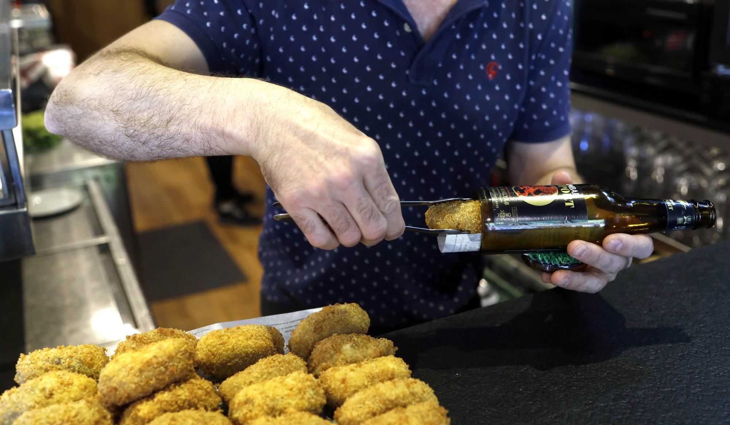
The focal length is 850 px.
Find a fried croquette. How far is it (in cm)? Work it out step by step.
Location: (146, 370)
Edge pixels: (98, 391), (194, 349)
Size in pixels = sqrt((194 - 98)^2 + (391 - 349)^2) = 105 px
Actual size ≈ 7.9 cm
Distance from the camera = focal length * actual size / size in pixels = 850 * 7.9 / 105 = 64.0 cm
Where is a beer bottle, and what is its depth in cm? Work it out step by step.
Location: (570, 217)
Edge pixels: (441, 237), (714, 210)
Size in pixels = sqrt((714 - 441)^2 + (237 - 210)^2) = 274 px
Actual size ≈ 23.6 cm
Distance from the camera = focal length * actual size / size in pixels = 850 * 23.6 / 274 = 73.2 cm
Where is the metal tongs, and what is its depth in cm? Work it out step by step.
Location: (402, 203)
Edge pixels: (275, 215), (472, 199)
Size in pixels = sqrt((472 - 275)^2 + (215 - 199)^2) = 198 px
Actual size ≈ 17.1 cm
Distance from the camera = focal length * actual size / size in pixels = 850 * 17.1 / 198 = 73.4 cm
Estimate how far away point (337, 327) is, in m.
0.739
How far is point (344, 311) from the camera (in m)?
0.753
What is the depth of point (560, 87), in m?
1.012
